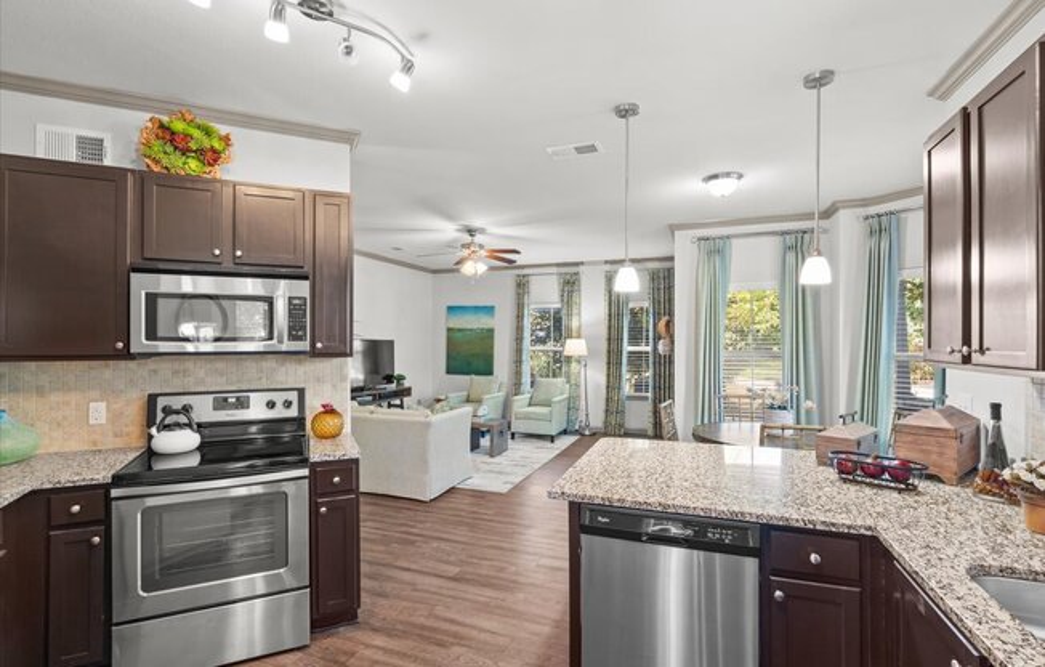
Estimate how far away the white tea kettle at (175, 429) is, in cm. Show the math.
Endpoints: (149, 433), (200, 434)
Physical span ~ 25.8 cm
Span in pixels = sqrt((200 - 149)**2 + (434 - 433)**2) = 51 px
Focal length ~ 510 px
Distance = focal length * physical span / span in pixels = 510 * 25.8 / 51 = 258.0 cm
